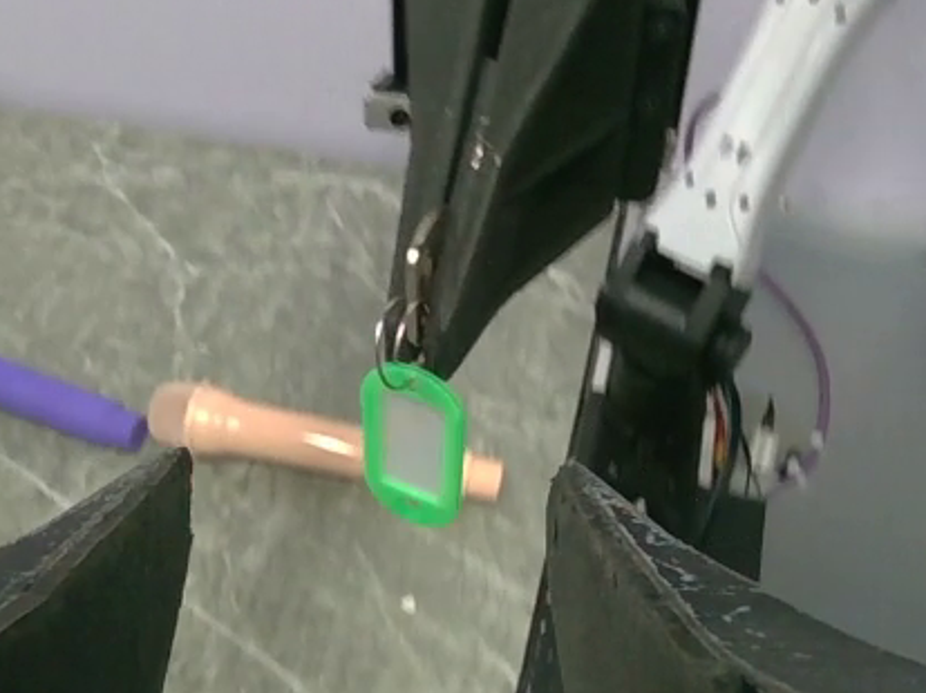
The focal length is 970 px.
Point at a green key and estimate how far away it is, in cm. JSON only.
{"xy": [412, 407], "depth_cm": 18.5}
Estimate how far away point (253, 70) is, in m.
0.90
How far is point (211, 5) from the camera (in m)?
0.86
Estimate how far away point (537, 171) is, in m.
0.20
